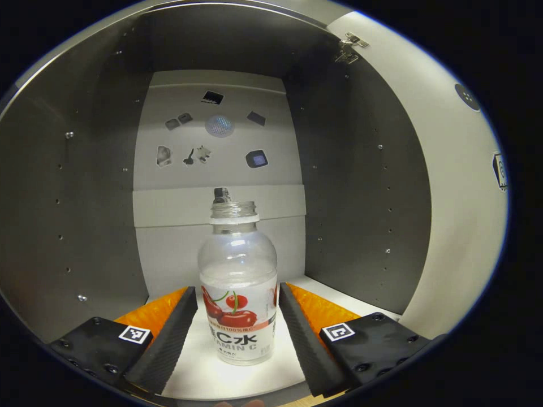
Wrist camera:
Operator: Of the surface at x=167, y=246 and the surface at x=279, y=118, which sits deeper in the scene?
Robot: The more distant is the surface at x=279, y=118.
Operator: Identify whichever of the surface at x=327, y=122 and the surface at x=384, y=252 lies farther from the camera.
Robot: My answer is the surface at x=327, y=122.
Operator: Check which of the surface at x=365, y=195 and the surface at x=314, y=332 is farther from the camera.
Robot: The surface at x=365, y=195 is more distant.
